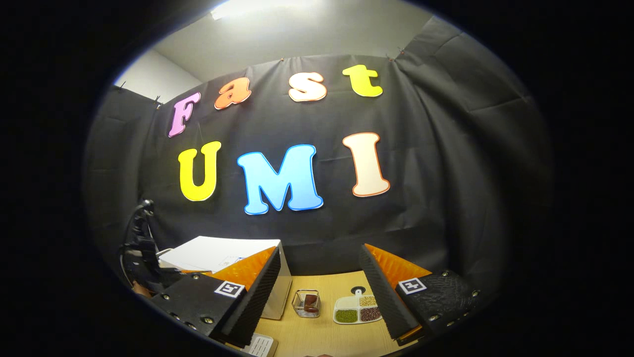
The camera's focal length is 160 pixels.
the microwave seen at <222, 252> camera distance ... 40.1 cm
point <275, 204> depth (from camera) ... 64.1 cm
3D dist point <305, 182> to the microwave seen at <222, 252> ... 44.5 cm
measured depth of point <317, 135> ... 65.7 cm
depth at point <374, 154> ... 64.7 cm
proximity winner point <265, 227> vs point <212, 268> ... Point <212, 268>
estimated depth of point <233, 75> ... 63.0 cm
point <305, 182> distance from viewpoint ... 64.8 cm
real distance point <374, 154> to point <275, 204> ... 49.0 cm
